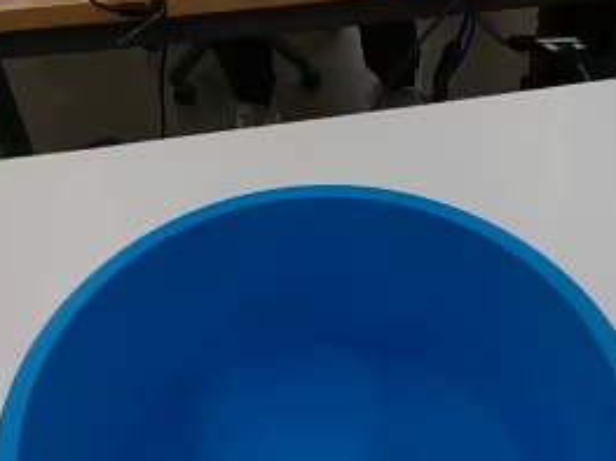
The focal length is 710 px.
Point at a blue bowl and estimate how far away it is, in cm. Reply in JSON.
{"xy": [326, 324], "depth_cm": 28.7}
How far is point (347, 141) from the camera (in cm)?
44.2
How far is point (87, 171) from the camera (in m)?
0.439
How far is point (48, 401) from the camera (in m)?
0.204
